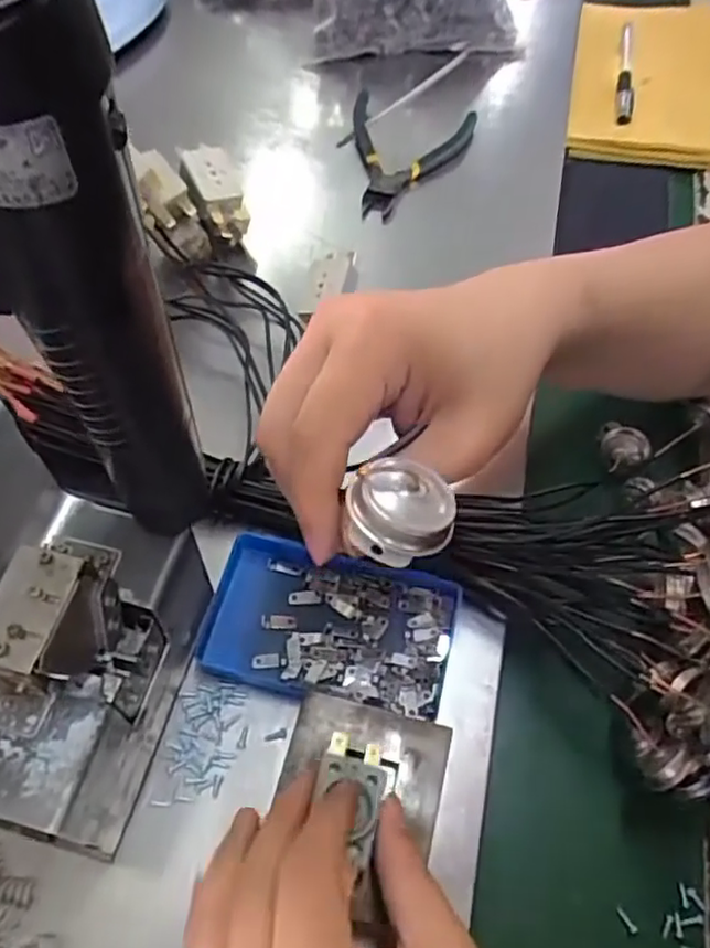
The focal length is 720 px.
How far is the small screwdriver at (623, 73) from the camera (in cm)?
58.3
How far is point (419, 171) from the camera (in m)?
0.507
